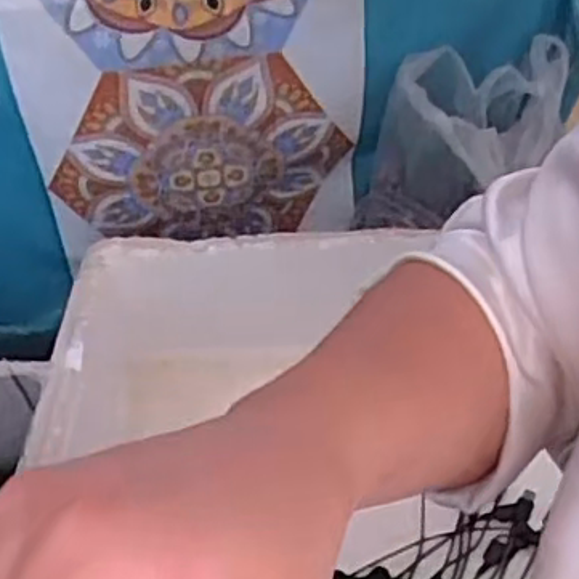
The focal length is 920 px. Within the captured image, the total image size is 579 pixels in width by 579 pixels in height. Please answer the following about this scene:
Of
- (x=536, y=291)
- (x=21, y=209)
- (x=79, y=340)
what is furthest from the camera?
(x=21, y=209)

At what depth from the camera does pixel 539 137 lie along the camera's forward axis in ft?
3.051

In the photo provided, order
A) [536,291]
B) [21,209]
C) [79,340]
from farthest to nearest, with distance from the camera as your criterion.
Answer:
[21,209] > [79,340] > [536,291]

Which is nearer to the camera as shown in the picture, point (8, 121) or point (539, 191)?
point (539, 191)

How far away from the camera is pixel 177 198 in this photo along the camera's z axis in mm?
969

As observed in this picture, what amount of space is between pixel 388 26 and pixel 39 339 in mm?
487

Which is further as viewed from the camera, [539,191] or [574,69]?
[574,69]

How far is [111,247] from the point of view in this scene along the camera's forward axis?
35.57 inches

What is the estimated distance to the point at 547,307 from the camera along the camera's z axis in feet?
1.136

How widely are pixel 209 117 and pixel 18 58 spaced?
0.179 m

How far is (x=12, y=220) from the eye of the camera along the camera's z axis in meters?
0.935

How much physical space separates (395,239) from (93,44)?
1.070ft

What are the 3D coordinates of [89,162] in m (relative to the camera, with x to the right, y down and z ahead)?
(-0.193, -0.125, 0.919)

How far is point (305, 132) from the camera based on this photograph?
0.941m

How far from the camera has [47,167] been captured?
2.996 ft

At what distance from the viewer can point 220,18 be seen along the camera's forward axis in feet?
2.723

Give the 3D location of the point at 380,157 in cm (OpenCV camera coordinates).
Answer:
(10.5, -15.1, 104.3)

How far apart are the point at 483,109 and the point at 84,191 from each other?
40.6cm

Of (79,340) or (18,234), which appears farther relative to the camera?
(18,234)

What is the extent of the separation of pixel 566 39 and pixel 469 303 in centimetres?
62.7

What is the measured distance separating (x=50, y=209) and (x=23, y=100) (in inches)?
5.15

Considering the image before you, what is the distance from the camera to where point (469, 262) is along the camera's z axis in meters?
0.388

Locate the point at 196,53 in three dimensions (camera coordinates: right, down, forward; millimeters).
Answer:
(-85, -218, 849)
